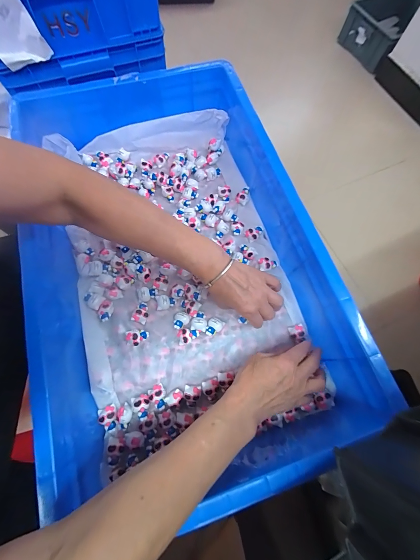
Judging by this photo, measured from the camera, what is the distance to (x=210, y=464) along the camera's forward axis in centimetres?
24.3

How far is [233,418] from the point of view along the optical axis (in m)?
0.270

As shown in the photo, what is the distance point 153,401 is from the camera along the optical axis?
0.375 meters

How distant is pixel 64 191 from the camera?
0.258m

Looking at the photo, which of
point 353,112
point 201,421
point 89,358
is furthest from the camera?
point 353,112

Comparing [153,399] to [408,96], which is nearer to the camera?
[153,399]

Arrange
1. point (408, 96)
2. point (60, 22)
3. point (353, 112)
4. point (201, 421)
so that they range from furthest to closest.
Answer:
1. point (353, 112)
2. point (408, 96)
3. point (60, 22)
4. point (201, 421)

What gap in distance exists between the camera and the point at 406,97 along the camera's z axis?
124.2 cm

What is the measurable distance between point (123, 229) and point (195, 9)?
7.324 feet

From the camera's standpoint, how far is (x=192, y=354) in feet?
1.346

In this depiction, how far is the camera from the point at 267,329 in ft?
1.394

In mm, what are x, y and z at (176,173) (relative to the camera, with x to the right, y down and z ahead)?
(-67, -212, 486)

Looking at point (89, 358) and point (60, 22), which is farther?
point (60, 22)

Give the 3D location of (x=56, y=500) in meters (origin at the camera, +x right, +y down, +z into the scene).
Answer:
(-0.151, 0.216, 0.248)

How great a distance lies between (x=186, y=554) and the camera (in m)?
0.716

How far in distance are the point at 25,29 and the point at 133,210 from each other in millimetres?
544

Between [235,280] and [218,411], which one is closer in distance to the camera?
[218,411]

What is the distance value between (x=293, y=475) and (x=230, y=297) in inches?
8.17

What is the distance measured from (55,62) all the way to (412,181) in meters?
1.411

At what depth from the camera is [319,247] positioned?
0.342m

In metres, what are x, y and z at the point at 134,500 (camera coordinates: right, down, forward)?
(-0.062, 0.181, 0.207)

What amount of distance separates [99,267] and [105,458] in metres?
0.283

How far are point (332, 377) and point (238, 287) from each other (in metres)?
0.212
